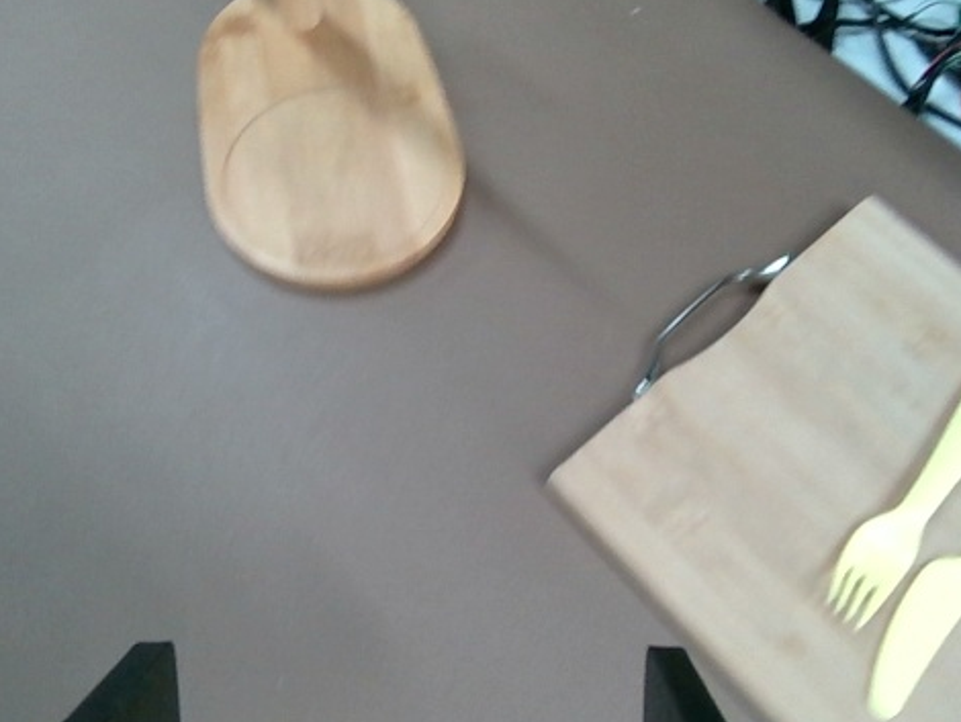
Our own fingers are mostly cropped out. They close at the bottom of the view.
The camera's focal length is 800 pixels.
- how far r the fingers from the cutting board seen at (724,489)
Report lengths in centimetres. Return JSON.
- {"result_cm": 23.1}
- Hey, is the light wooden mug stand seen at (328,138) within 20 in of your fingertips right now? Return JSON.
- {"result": true}
